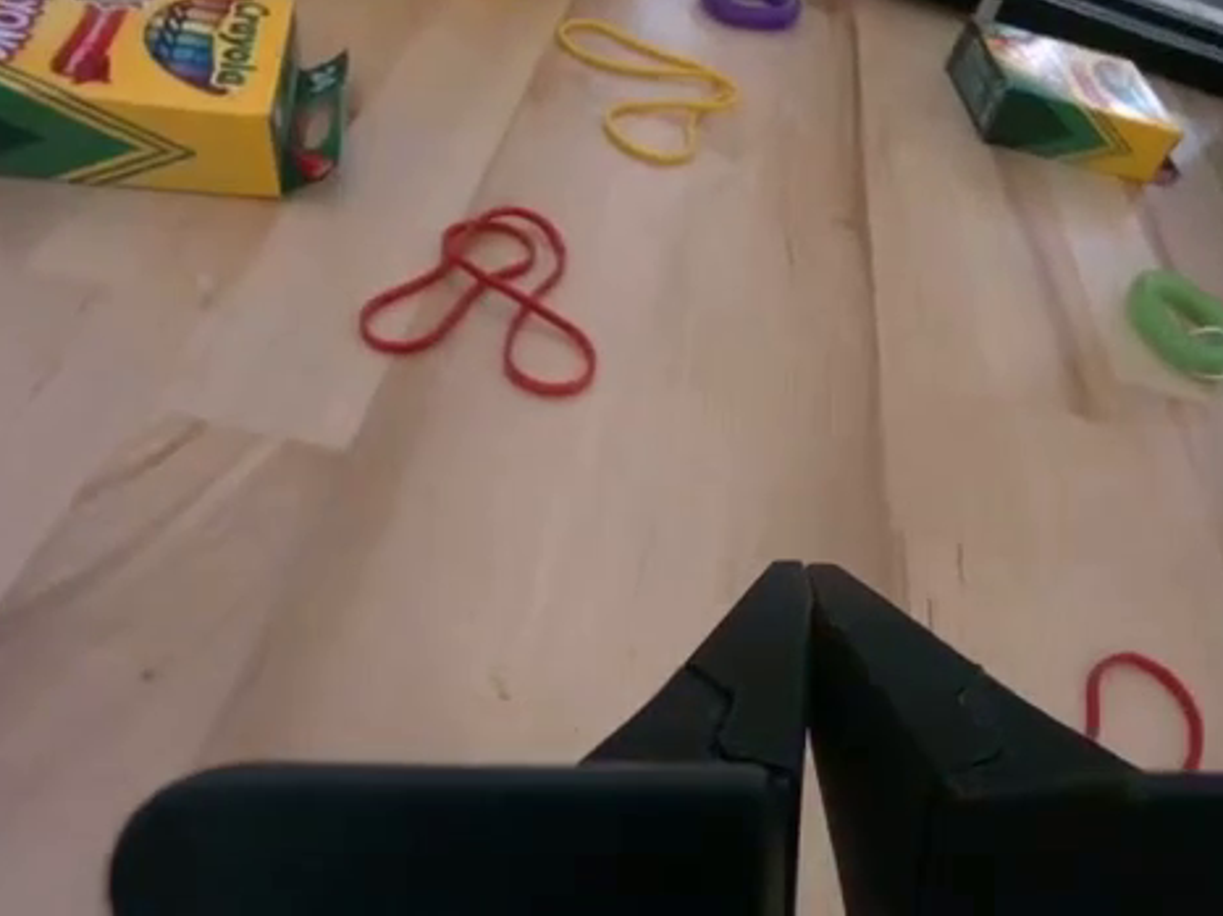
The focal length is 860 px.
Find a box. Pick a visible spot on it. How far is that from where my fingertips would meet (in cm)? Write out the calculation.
Where the fingertips would meet: pixel (818, 594), depth ≈ 10.9 cm
Box: pixel (1061, 101), depth ≈ 38.8 cm
Forward = object depth - fingertip depth = 38.8 - 10.9 = 27.9 cm
Right of the fingertips ≈ 13.9 cm
Down from the fingertips ≈ -17.8 cm
Distance = √(forward² + right² + down²) = √(27.9² + 13.9² + (-17.8)²) = 35.9 cm
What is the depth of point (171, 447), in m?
0.19
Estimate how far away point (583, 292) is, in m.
0.26
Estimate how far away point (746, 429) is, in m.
0.24
